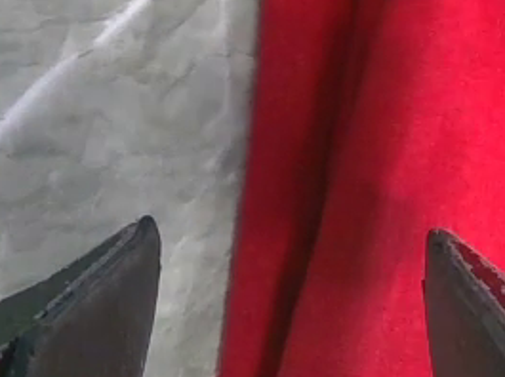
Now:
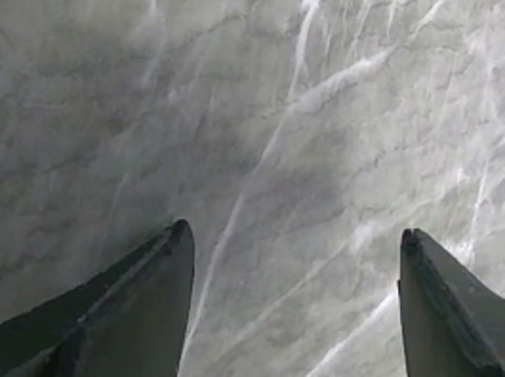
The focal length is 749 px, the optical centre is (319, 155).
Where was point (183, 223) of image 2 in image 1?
moved
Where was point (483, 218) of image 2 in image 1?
hidden
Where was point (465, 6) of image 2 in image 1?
hidden
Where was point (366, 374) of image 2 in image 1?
out of view
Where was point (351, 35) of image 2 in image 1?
hidden
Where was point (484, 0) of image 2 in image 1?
out of view
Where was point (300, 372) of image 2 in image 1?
out of view
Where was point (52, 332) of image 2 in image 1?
on the gripper
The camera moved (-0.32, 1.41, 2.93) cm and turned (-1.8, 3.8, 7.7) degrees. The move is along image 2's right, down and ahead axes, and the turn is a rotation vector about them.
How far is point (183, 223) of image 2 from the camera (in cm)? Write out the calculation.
Match in image 1: it moved, so can't triangulate
Depth by eye ≈ 14.8 cm
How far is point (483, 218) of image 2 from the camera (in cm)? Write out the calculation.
Match in image 1: hidden, so can't triangulate
Depth by eye ≈ 22.2 cm
